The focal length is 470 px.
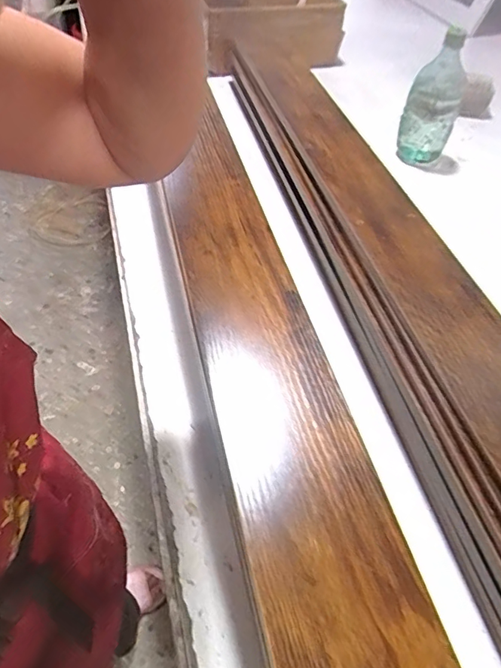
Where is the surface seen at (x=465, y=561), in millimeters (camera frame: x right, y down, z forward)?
(186, 198, 411)

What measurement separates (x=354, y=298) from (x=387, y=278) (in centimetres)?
6.6

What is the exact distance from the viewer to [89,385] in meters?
1.537

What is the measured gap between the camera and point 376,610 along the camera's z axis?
0.270m

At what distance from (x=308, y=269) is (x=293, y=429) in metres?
0.383

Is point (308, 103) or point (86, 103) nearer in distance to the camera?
point (86, 103)

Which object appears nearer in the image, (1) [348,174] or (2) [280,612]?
(2) [280,612]

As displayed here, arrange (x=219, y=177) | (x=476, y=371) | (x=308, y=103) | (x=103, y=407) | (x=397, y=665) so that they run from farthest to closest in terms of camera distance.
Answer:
(x=103, y=407)
(x=308, y=103)
(x=219, y=177)
(x=476, y=371)
(x=397, y=665)

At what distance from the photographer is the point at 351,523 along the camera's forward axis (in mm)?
301

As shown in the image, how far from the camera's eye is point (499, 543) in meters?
0.366

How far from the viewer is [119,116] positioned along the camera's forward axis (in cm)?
26.0

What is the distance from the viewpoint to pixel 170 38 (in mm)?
204

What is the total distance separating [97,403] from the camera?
1.505m

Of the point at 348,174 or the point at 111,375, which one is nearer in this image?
the point at 348,174

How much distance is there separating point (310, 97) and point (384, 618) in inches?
28.88

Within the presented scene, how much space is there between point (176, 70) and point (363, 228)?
1.232 feet

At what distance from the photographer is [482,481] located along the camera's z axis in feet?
1.245

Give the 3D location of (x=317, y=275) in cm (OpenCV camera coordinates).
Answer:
(9.3, -8.2, 66.4)

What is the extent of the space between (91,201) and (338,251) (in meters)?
1.870

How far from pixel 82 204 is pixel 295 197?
1.725 metres

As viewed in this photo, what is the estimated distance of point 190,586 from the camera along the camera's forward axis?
40.5 centimetres

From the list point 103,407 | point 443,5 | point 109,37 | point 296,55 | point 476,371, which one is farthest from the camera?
point 103,407

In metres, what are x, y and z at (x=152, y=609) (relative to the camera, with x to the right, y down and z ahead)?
(-0.235, 0.663, 1.139)
